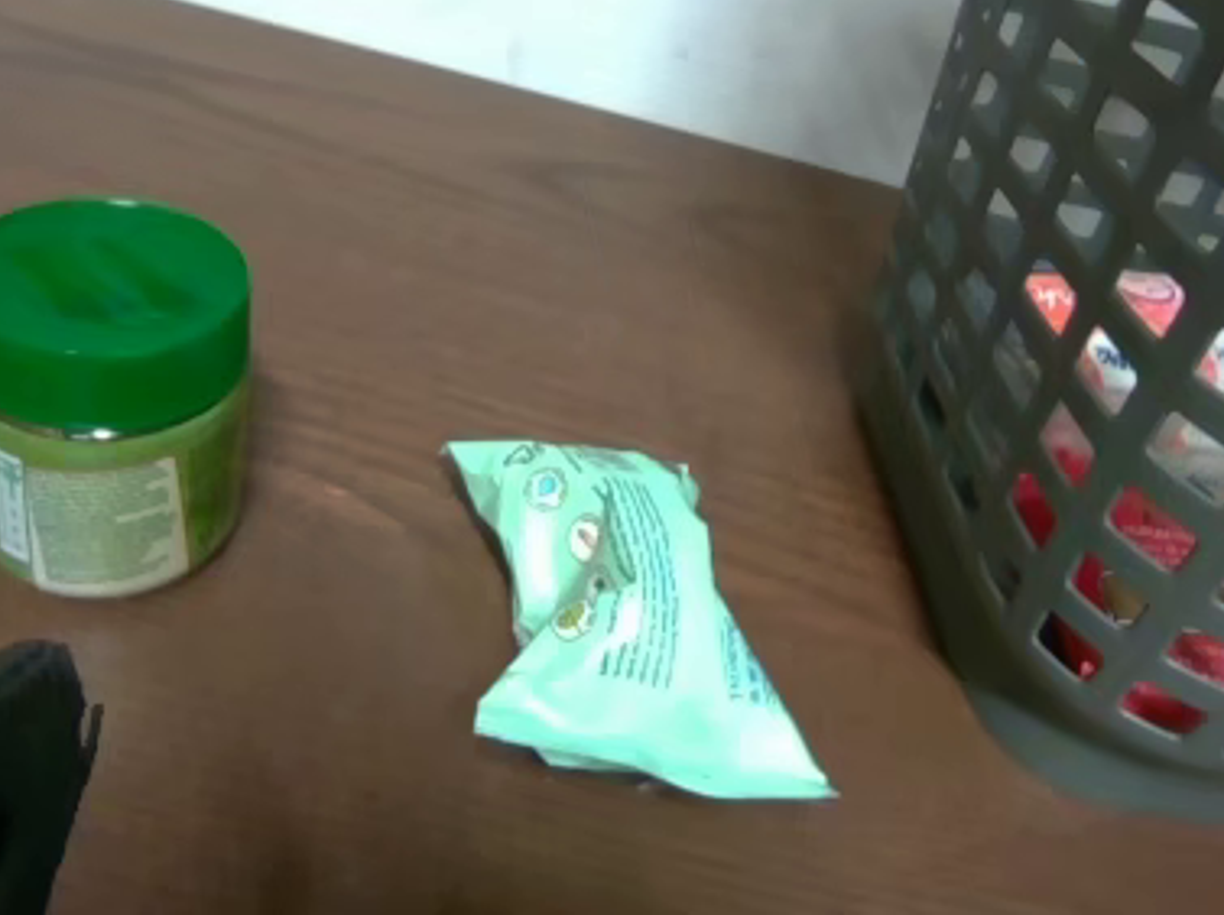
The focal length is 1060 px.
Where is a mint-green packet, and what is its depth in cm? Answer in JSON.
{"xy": [631, 689], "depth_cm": 24.0}
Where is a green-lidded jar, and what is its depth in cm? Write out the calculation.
Location: (99, 283)
Endpoints: (99, 199), (99, 595)
Size in pixels = 595 - 199 = 396 px
True size ≈ 9.9 cm
Distance from the camera = focal length · true size / size in pixels = 1060 · 9.9 / 396 = 26.5 cm
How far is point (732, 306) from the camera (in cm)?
46.8
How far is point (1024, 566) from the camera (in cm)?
27.5
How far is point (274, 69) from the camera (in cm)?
55.0
